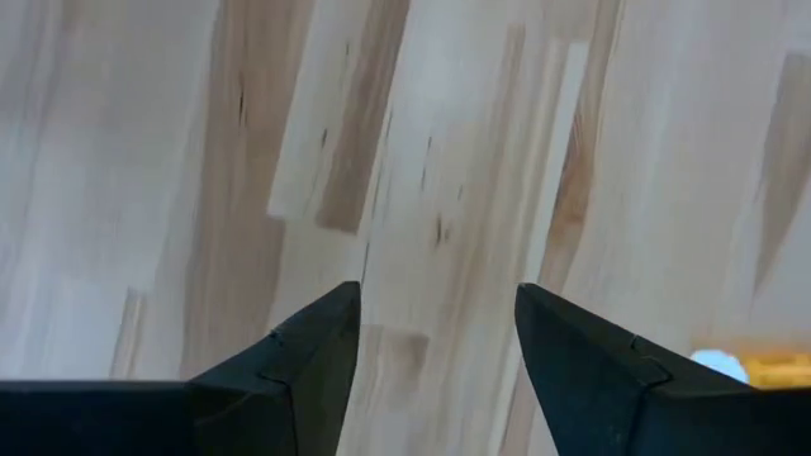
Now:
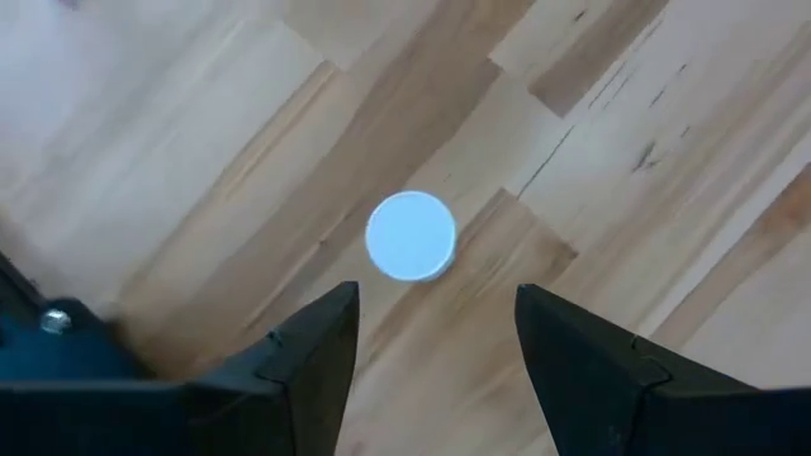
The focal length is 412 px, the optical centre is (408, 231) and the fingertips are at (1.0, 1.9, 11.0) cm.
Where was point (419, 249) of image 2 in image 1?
out of view
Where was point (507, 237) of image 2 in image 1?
[367, 354]
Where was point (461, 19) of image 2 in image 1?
[227, 194]
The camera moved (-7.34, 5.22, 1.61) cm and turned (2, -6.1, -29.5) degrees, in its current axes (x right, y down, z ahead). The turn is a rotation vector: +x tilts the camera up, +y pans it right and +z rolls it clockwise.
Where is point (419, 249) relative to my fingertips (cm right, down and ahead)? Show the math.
Same point in image 1: out of view, so can't triangulate
Depth by eye: about 12.1 cm
Right of the camera = (x - centre x) * depth / focal length = (419 - 408) * 12.1 / 412 = 0.3 cm
Down from the camera = (y - centre y) * depth / focal length = (249 - 231) * 12.1 / 412 = 0.5 cm
Offset = (right, down, depth) - fingertips = (0.3, 0.5, 12.1) - (1.0, 1.9, 11.0) = (-0.7, -1.4, 1.1) cm
Would closing now pinch that exact spot? no
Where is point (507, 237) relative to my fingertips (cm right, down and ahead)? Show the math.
Same point in image 1: (367, 354)
Lens distortion: small
Corrected for the turn = (367, 354) rotated by (-2, 6.1, 29.5) degrees = (350, 342)
Shift in x = 350 - 507 = -157 px
Pixels from centre = 350 - 408 = -58 px
Depth = (focal length * move right - pixels from centre * move ahead) / shift = (412 * (-7.34) - (-58) * 1.61) / (-157) = (-3024.08 - (-93.38)) / (-157) = -2930.7 / (-157) = 18.7 cm
Right of the camera = (x - centre x) * depth / focal length = (507 - 408) * 18.7 / 412 = 4.5 cm
Down from the camera = (y - centre y) * depth / focal length = (237 - 231) * 18.7 / 412 = 0.3 cm
Offset = (right, down, depth) - fingertips = (4.5, 0.3, 18.7) - (1.0, 1.9, 11.0) = (3.5, -1.6, 7.7) cm
Would closing now pinch that exact spot? no
